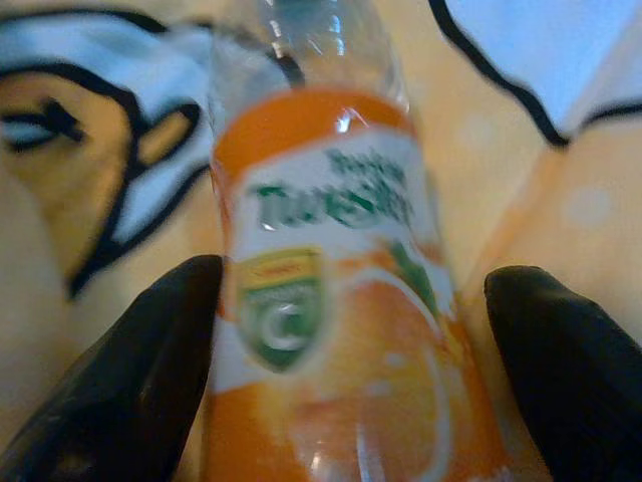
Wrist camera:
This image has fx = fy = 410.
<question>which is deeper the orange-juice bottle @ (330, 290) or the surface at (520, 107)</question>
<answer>the surface at (520, 107)</answer>
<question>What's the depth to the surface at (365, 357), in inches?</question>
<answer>approximately 2.6 inches</answer>
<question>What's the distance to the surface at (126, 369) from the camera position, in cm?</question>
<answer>approximately 6.2 centimetres</answer>
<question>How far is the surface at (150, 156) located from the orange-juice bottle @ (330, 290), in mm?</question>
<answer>approximately 82 millimetres</answer>
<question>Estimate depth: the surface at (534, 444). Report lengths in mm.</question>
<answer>approximately 85 millimetres</answer>
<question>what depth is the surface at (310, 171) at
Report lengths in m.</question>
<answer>approximately 0.081 metres</answer>
